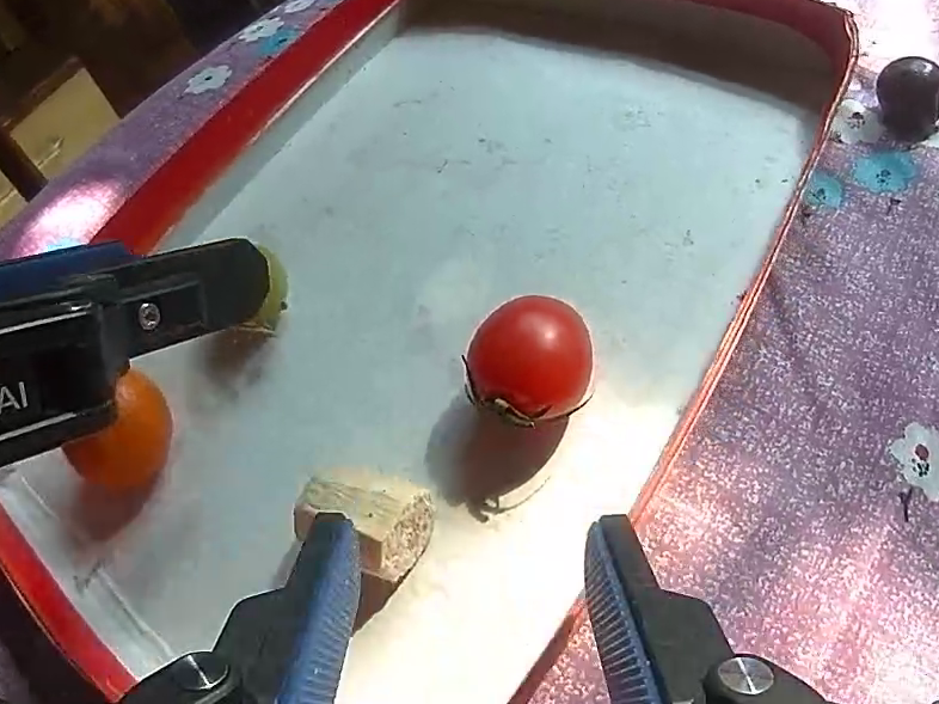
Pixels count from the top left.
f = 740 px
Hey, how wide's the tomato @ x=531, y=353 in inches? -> 1.2
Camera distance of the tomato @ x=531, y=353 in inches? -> 6.8
